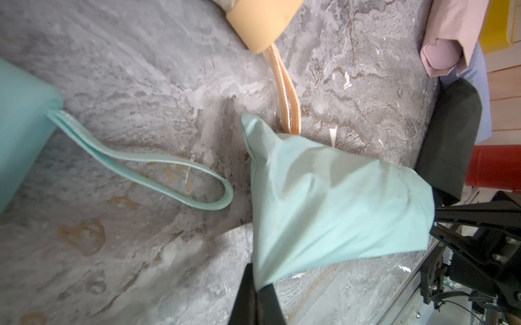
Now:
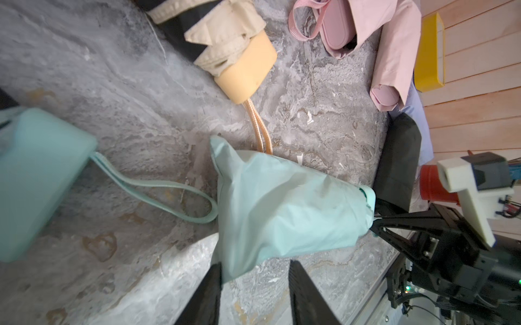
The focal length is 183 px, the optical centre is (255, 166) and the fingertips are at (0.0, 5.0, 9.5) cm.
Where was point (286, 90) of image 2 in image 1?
[320, 42]
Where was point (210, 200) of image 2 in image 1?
[223, 182]
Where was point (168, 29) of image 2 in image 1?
out of view
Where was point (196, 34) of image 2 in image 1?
out of view
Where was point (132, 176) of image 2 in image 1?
[121, 148]
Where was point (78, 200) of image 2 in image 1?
[47, 178]
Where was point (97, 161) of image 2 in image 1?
[59, 122]
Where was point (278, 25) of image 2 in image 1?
out of view
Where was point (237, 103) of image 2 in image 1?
[256, 52]
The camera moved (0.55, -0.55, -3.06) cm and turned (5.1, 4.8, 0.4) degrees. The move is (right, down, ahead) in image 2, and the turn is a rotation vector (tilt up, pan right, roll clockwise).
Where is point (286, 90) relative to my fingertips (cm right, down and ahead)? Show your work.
In image 1: (320, 42)
Lens distortion: small
Corrected for the turn = (320, 42) rotated by (-5.1, -4.8, -0.4) degrees = (300, 67)
Shift in y = 67 - 90 = -23 px
Pixels from centre = 67 - 166 = -99 px
Depth = (focal length × move down - pixels from centre × move ahead) / shift = (183 × (-0.55) - (-99) × (-3.06)) / (-23) = (-100.65 - 302.94) / (-23) = -403.59 / (-23) = 17.5 cm
Right of the camera ≈ 3.0 cm
Down from the camera ≈ -6.8 cm
Offset = (right, down, depth) - fingertips = (3.0, -6.8, 17.5) - (0.0, 5.0, 9.5) = (3.0, -11.8, 8.0) cm
Would closing now pinch that exact spot? no
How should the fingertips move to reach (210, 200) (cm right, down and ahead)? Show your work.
In image 1: (223, 182)
Lens distortion: small
Corrected for the turn = (223, 182) rotated by (-5.1, -4.8, -0.4) degrees = (207, 199)
Shift in x = 207 - 210 = -3 px, too small to triangulate
Estimated depth ≈ 13.1 cm
Right of the camera = (x - centre x) × depth / focal length = (210 - 255) × 13.1 / 183 = -3.2 cm
Down from the camera = (y - centre y) × depth / focal length = (200 - 166) × 13.1 / 183 = 2.4 cm
Offset = (right, down, depth) - fingertips = (-3.2, 2.4, 13.1) - (0.0, 5.0, 9.5) = (-3.2, -2.6, 3.6) cm
Would closing now pinch that exact spot? no
